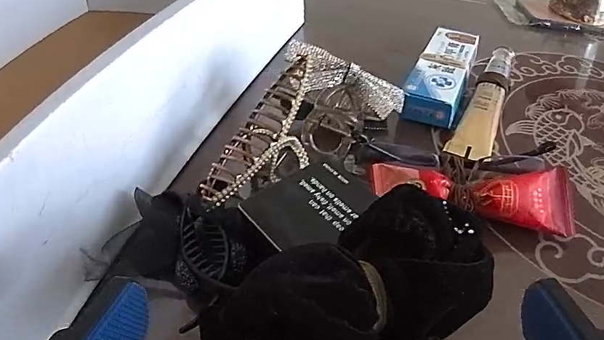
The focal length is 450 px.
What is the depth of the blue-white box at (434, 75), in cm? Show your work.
Real size ≈ 4.3 cm
Opposite edges: (412, 69), (465, 84)
Apparent size = √((465 − 412)² + (84 − 69)²) = 55 px
Depth = focal length × real size ÷ apparent size = 450 × 4.3 ÷ 55 = 35.2 cm
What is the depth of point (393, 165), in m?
0.258
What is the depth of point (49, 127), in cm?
16.2
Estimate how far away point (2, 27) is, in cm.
37.9
